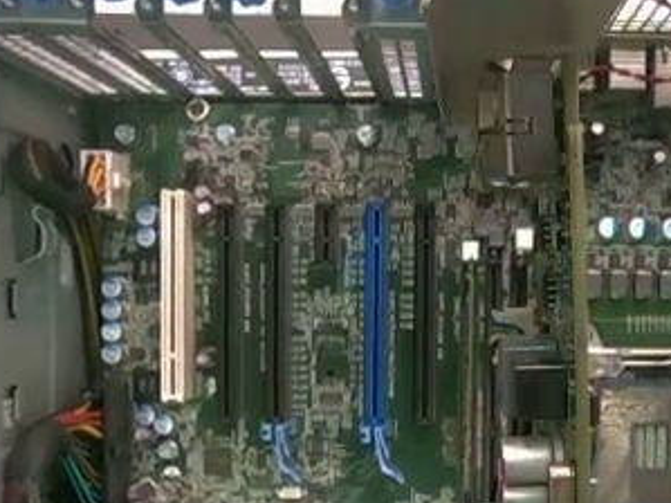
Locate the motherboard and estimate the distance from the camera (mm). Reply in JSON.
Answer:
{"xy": [315, 447], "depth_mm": 370}

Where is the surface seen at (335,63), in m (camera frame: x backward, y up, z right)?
(-0.317, 0.065, 0.001)

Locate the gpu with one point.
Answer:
[571,337]

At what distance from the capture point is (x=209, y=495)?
375 millimetres

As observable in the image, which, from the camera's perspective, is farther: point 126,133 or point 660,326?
point 126,133

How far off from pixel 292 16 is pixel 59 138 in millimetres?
139

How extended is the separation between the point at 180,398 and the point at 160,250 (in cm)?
6.2

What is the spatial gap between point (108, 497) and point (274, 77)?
17.6 centimetres

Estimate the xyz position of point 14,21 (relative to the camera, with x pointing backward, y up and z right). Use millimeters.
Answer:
(-283, 67, -93)

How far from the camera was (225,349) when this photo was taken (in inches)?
14.84

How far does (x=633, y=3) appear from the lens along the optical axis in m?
0.293

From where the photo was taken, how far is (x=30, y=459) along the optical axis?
0.321m

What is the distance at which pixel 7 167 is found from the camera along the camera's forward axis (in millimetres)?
331

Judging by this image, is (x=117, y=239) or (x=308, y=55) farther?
(x=117, y=239)

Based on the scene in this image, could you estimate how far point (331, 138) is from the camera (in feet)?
1.235

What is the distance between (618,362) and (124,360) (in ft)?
0.675

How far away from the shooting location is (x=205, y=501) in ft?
1.231

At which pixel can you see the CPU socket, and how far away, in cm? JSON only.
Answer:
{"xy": [660, 441], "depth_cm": 35.0}

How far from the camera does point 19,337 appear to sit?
1.102 ft
